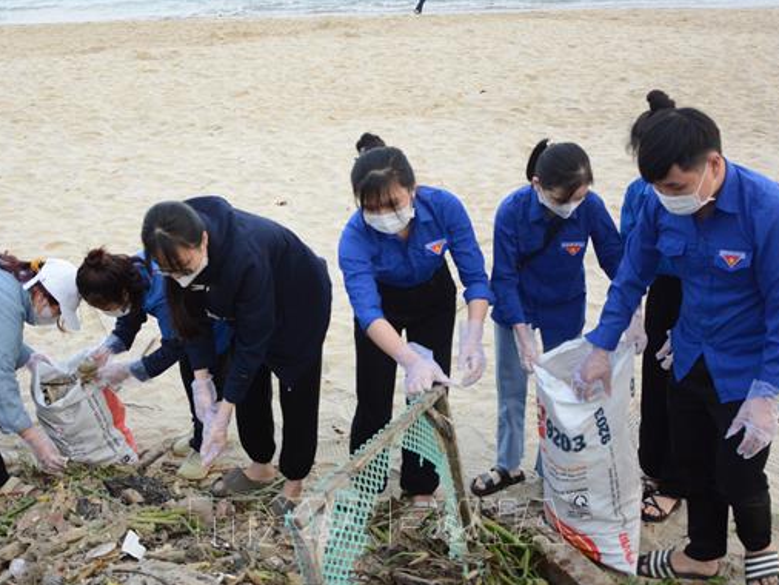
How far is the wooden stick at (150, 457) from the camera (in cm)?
396.7
